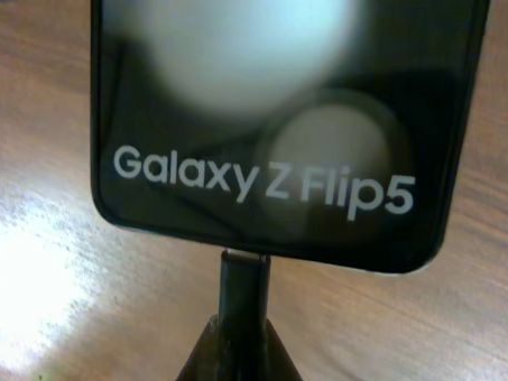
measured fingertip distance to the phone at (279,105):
6.0 cm
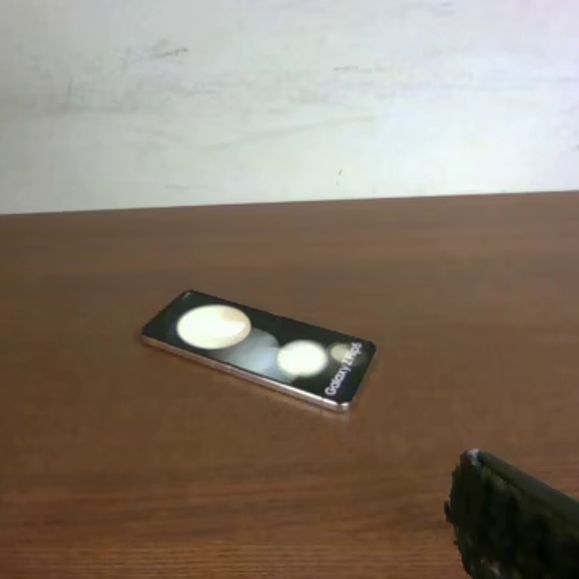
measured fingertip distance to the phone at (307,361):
27.6 cm
